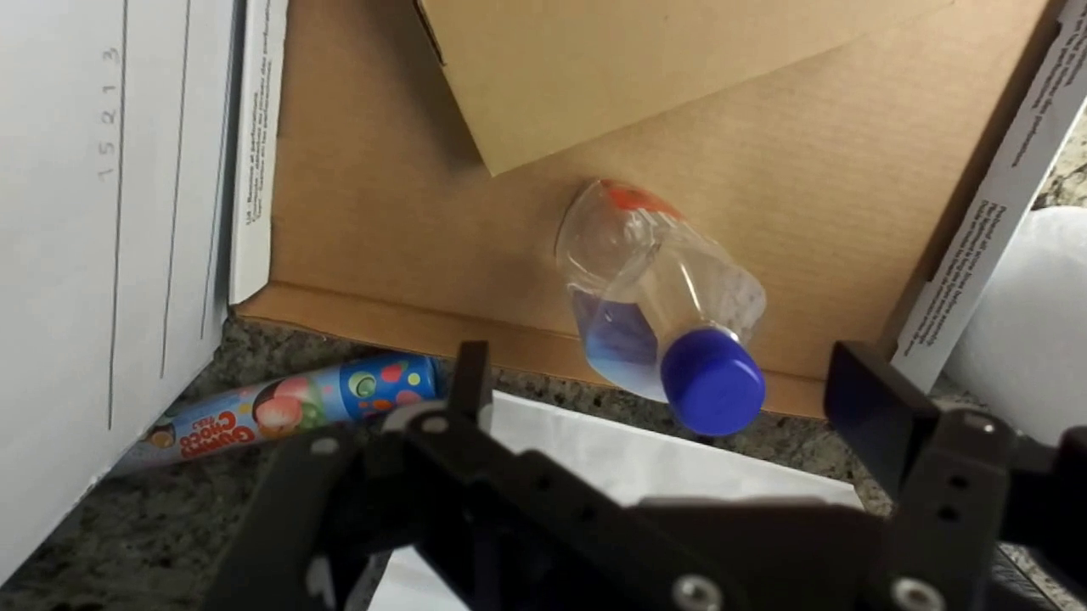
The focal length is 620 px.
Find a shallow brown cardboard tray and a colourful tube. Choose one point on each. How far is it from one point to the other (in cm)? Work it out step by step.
Shallow brown cardboard tray: pixel (817, 164), depth ≈ 35.5 cm
Colourful tube: pixel (352, 391), depth ≈ 35.3 cm
Gap in the image plane ≈ 29.4 cm
Depth gap = 35.5 - 35.3 = 0.2 cm
Straight-line distance = √(gap in the image plane² + depth gap²) = √(29.4² + 0.2²) = 29.4 cm
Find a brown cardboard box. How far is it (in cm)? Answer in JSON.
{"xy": [567, 69], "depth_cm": 28.9}
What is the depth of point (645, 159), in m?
0.345
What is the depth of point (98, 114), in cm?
19.5
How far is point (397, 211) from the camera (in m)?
0.344
